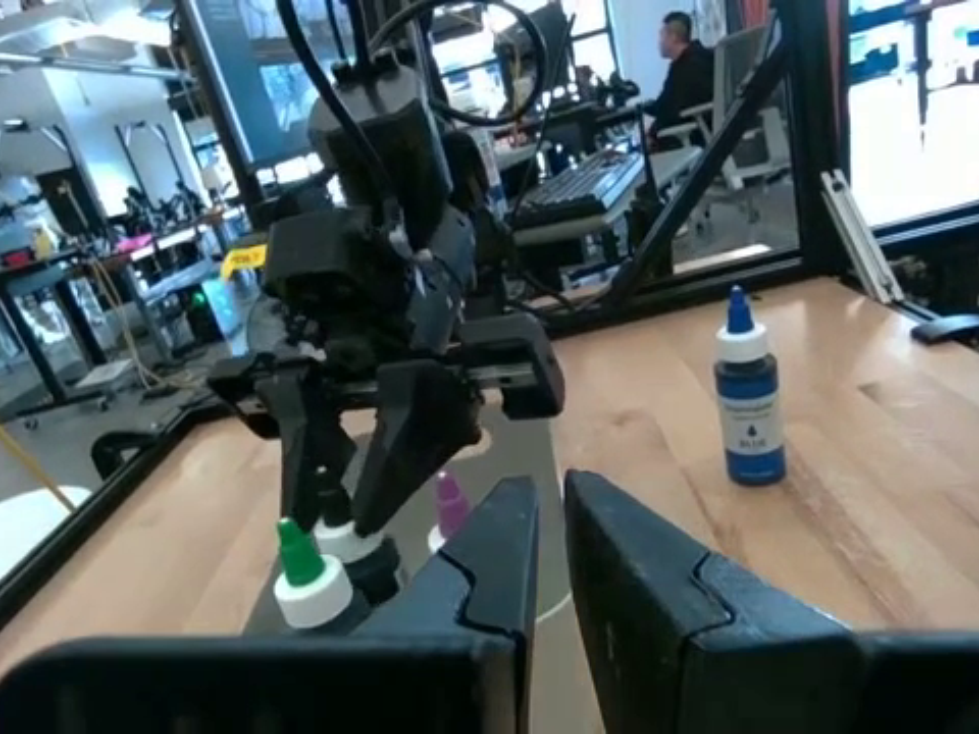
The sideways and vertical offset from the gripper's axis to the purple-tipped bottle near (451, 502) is 0.024 m left and 0.094 m down.
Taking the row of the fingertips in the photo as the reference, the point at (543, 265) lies above it.
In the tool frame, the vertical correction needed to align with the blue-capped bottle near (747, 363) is 0.065 m down.
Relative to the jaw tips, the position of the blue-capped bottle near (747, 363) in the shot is higher.
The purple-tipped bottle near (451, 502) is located 0.181 m from the end effector's fingertips.
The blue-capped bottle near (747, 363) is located 0.295 m from the end effector's fingertips.
